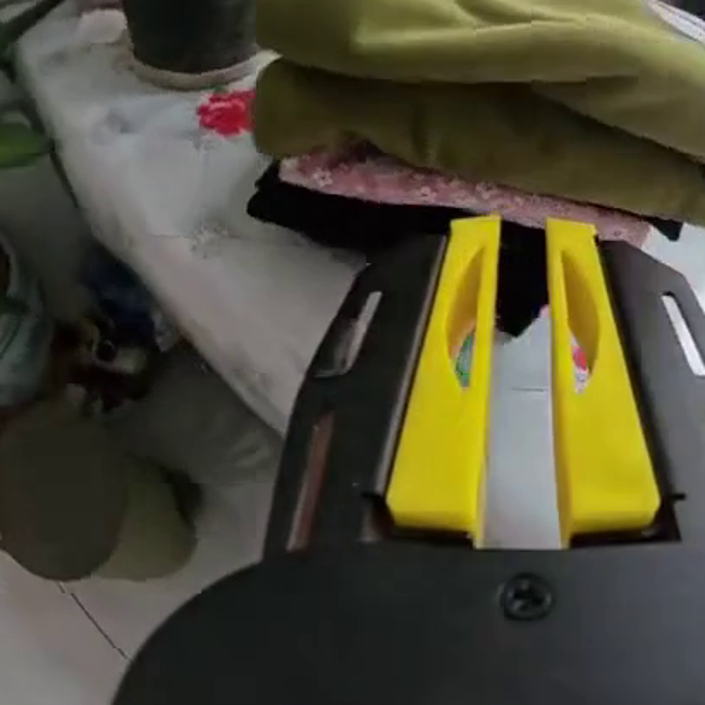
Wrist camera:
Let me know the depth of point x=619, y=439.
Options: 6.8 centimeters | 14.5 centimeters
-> 6.8 centimeters
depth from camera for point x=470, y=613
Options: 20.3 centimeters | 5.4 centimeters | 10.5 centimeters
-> 5.4 centimeters
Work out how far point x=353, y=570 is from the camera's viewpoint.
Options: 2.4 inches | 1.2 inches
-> 2.4 inches
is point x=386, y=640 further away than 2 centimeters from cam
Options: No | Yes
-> Yes
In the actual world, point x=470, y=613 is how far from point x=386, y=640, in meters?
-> 0.010 meters
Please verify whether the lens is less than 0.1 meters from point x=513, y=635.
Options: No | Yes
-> Yes
